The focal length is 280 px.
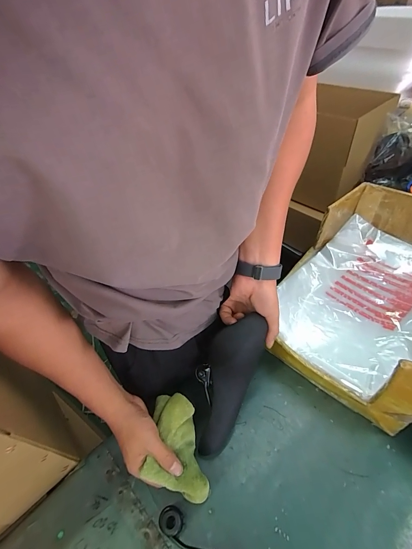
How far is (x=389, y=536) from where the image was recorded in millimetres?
422

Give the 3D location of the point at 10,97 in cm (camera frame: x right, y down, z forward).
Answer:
(-9.0, -8.2, 13.1)

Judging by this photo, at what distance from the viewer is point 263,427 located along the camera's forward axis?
545 mm

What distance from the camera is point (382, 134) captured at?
1030 mm

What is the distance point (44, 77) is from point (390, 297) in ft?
2.314

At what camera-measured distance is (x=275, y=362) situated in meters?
0.614

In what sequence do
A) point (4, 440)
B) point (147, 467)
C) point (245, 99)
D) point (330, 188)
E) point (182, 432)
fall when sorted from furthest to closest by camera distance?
point (330, 188) → point (182, 432) → point (147, 467) → point (4, 440) → point (245, 99)

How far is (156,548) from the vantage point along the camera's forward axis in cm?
43.6

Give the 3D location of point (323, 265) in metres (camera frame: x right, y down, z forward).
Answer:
(0.291, -0.022, 0.699)

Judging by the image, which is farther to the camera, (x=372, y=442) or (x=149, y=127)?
(x=372, y=442)

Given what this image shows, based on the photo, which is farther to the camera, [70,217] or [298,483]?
[298,483]

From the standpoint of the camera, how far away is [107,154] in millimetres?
180

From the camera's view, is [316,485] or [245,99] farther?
[316,485]

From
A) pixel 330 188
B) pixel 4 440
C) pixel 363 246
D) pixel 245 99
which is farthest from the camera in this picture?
pixel 330 188

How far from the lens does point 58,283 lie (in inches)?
14.37

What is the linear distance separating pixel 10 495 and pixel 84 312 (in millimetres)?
331

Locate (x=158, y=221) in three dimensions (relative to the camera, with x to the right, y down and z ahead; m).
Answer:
(-0.044, -0.049, 0.260)

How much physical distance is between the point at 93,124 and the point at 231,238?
0.635 ft

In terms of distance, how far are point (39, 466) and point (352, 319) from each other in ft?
2.093

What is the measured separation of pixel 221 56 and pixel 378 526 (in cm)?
63.6

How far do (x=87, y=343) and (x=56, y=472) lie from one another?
0.845 feet

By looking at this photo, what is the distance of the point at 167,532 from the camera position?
42.7 cm

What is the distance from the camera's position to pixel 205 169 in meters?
0.246
